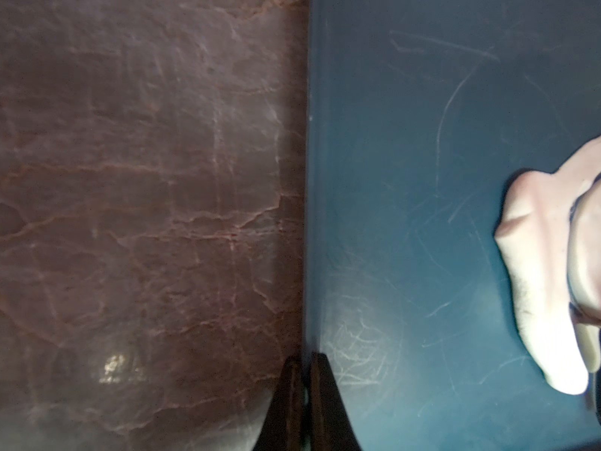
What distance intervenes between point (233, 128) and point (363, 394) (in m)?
0.108

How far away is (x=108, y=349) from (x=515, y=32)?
193 mm

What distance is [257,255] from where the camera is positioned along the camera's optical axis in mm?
94

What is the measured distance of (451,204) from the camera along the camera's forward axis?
10.2 centimetres

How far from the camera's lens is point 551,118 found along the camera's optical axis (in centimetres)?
11.0

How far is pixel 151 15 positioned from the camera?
0.081 metres

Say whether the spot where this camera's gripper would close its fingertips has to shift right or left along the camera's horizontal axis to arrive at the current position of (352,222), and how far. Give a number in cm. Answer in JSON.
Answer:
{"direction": "right", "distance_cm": 1.8}

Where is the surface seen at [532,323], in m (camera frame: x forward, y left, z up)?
(0.109, -0.102, -0.040)

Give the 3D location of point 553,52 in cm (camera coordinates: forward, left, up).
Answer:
(10.8, -11.2, 7.2)

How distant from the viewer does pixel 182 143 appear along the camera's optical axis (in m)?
0.086

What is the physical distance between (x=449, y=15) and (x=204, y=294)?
0.137 m

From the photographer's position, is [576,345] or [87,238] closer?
[87,238]

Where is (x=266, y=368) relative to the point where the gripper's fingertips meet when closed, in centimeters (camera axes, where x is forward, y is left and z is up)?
(0.1, 1.5, -0.1)

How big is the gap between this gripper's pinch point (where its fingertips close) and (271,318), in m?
0.021

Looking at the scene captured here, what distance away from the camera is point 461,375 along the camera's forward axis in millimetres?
109

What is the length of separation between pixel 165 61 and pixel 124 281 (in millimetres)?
69

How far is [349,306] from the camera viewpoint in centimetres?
9.8

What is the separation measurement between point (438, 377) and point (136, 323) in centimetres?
12.0

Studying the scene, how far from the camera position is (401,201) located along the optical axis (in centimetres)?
9.8

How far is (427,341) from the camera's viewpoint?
105 millimetres

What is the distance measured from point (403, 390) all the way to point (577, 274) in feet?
0.317

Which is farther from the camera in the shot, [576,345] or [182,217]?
[576,345]

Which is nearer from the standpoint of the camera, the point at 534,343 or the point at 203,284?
the point at 203,284

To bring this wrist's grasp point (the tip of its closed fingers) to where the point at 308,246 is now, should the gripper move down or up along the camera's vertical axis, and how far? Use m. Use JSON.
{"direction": "up", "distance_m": 0.042}

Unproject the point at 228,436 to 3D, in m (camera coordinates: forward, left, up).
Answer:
(0.095, 0.027, -0.074)
